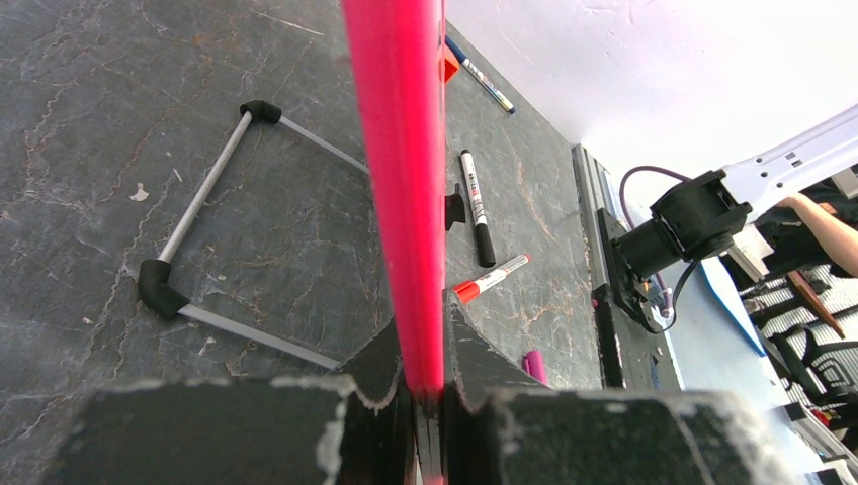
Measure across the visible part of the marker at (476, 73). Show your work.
Real size ≈ 13.8 cm
Opposite edges: (445, 40), (513, 113)
Size in pixels = √((513 - 445)² + (113 - 40)²) = 100 px
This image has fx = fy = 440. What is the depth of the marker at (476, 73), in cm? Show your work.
Distance = focal length · real size / size in pixels = 440 · 13.8 / 100 = 60.7 cm
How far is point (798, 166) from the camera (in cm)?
45.8
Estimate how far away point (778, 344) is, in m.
3.381
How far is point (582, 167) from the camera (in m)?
0.743
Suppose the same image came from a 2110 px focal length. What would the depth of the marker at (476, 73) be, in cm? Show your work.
Distance = focal length · real size / size in pixels = 2110 · 13.8 / 100 = 291.2 cm
